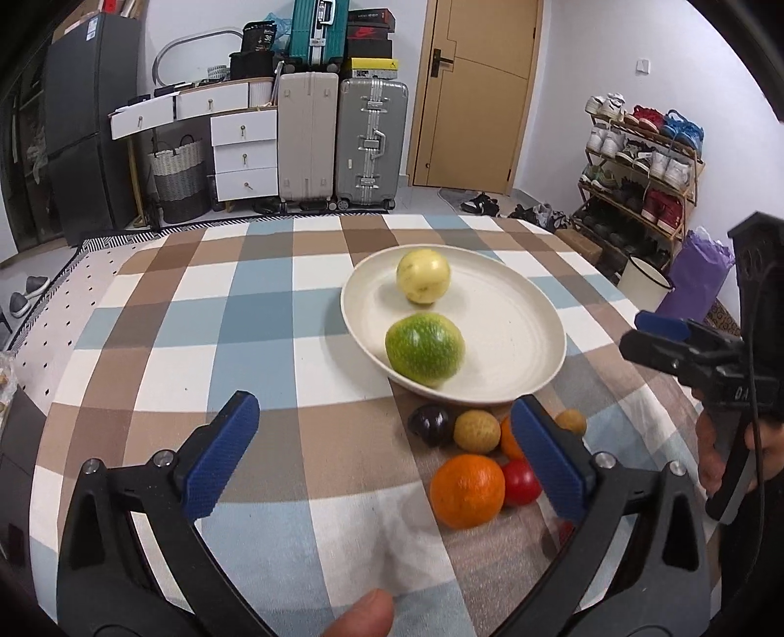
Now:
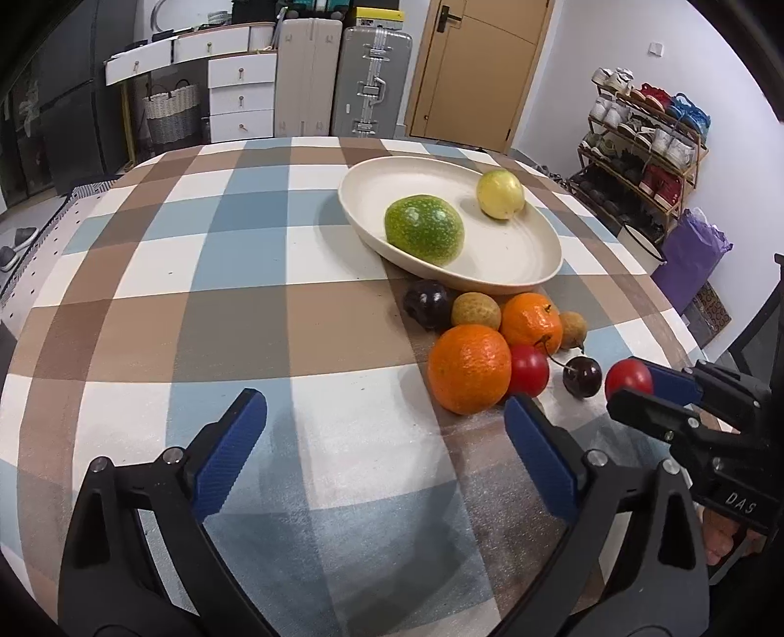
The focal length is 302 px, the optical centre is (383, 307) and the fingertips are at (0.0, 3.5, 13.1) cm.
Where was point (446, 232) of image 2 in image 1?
[445, 355]
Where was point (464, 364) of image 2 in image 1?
[460, 498]
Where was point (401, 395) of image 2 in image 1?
[406, 513]
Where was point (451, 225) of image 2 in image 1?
[450, 347]
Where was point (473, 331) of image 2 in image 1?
[469, 465]
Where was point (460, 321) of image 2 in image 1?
[461, 444]
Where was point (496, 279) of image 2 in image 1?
[497, 391]
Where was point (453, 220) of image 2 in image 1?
[452, 340]
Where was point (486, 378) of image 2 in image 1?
[479, 508]
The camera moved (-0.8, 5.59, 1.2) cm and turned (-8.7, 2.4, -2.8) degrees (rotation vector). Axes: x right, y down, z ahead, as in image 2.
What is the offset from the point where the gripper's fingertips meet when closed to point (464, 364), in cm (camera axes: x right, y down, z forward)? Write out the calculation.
Match in image 1: (460, 498)
Lens distortion: too large to triangulate
Depth ~ 14.2 cm
Right of the camera ~ 3.9 cm
Down from the camera ~ 2.8 cm
Offset = (right, down, depth) - fingertips = (3.9, 2.8, 14.2) - (0.0, 3.5, 13.1) = (3.9, -0.7, 1.1) cm
Between the fingers? maybe
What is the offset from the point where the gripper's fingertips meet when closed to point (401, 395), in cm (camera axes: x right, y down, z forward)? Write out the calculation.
Match in image 1: (406, 513)
Lens distortion: too large to triangulate
Depth ~ 16.6 cm
Right of the camera ~ 1.0 cm
Down from the camera ~ 5.0 cm
Offset = (right, down, depth) - fingertips = (1.0, 5.0, 16.6) - (0.0, 3.5, 13.1) = (1.0, 1.5, 3.5) cm
Between the fingers? no
